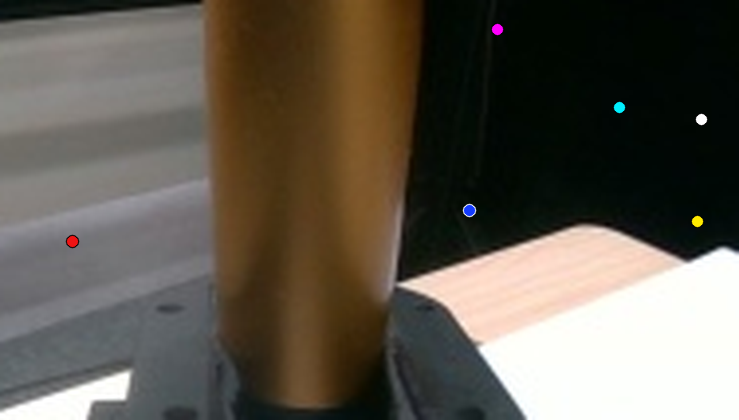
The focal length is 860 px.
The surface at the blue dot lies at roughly 165 cm from the camera.
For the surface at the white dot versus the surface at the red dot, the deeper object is the surface at the red dot.
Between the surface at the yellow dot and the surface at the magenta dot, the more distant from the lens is the surface at the magenta dot.
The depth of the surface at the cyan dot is 135 cm.
